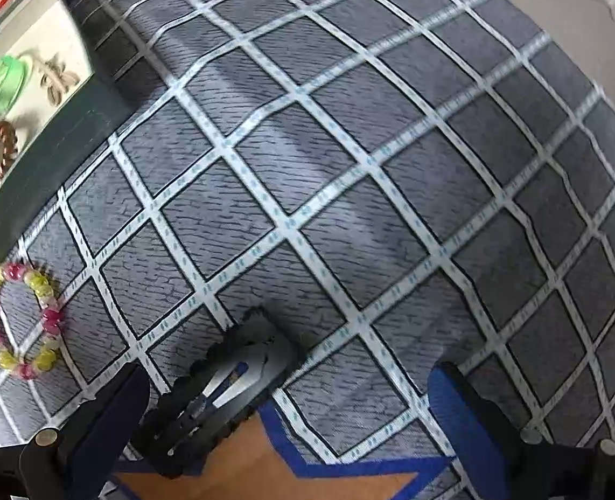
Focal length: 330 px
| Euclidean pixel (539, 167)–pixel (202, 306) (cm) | 14.8 |
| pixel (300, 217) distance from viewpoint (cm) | 11.5 |
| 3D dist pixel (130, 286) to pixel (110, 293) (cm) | 1.1 |
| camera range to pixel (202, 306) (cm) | 11.3 |
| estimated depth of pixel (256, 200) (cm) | 11.7 |
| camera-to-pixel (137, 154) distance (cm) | 12.4 |
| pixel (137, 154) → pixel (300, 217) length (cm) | 7.6 |
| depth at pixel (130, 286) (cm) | 11.6 |
